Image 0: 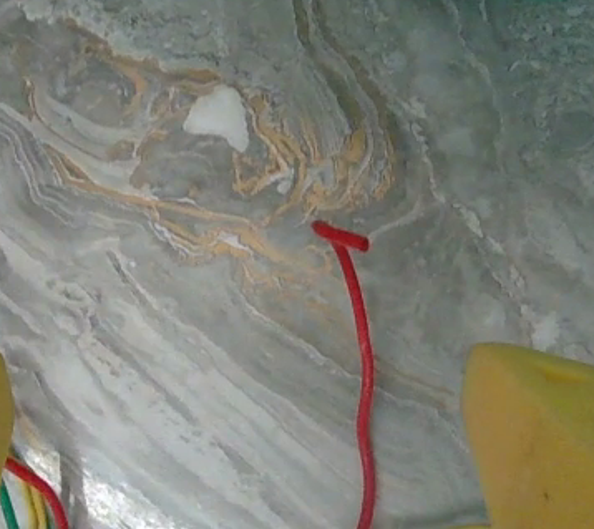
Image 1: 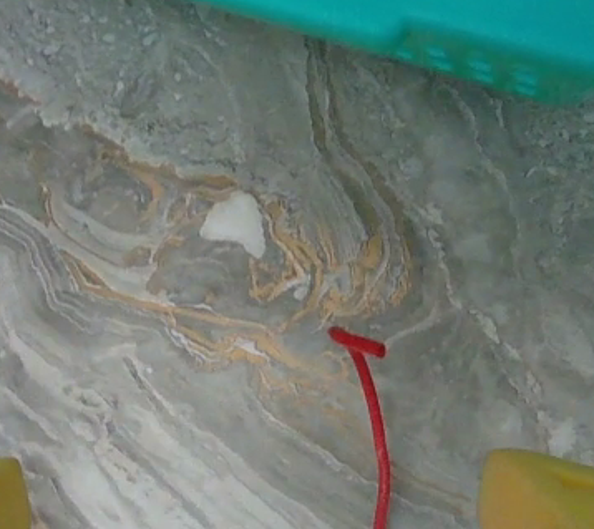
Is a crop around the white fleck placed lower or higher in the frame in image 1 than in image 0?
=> lower
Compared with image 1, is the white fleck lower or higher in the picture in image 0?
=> higher
